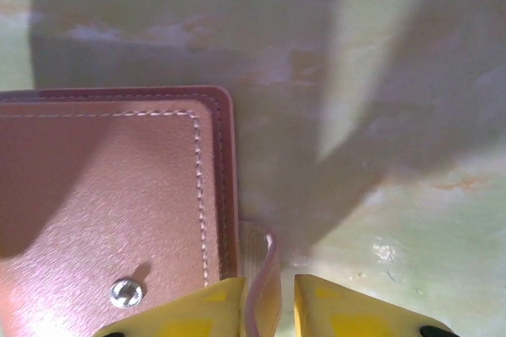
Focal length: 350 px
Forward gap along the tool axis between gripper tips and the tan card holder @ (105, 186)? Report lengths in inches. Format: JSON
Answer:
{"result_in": 0.3}
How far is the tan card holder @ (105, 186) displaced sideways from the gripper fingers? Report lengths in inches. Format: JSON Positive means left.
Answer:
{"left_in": 1.6}
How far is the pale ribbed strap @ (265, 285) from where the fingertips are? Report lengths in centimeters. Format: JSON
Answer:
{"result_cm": 0.6}
